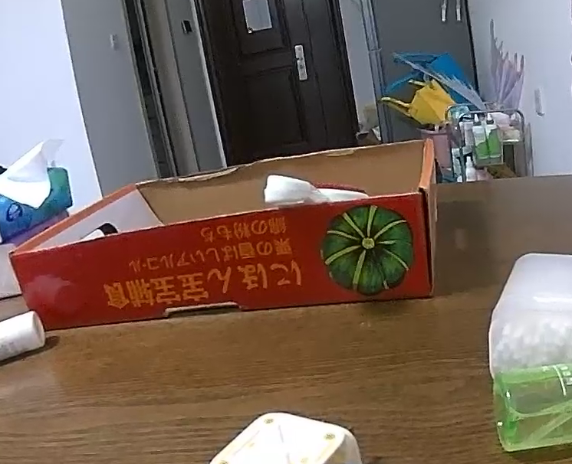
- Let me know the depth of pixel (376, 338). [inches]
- 13 inches
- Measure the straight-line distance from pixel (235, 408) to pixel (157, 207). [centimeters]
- 40 centimeters
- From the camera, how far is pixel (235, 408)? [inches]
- 11 inches
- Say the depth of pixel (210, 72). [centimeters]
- 488 centimeters
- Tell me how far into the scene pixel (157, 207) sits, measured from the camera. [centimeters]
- 65 centimeters
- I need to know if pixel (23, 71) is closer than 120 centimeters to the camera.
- no
